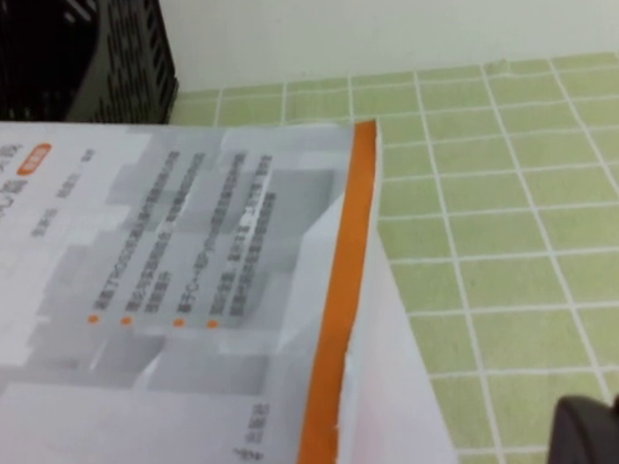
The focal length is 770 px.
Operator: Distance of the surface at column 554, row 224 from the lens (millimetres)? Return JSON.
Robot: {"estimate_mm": 444}
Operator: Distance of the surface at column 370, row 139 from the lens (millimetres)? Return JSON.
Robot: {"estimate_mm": 276}
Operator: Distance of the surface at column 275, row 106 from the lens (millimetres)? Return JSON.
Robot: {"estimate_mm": 554}
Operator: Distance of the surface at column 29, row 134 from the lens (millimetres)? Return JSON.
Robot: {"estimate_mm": 291}
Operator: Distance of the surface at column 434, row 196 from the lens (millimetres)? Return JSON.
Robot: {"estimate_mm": 468}
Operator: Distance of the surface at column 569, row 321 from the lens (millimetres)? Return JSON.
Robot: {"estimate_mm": 387}
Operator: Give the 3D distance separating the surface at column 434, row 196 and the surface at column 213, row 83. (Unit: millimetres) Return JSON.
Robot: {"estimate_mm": 208}
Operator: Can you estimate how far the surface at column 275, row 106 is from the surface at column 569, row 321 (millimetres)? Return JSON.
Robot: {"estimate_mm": 264}
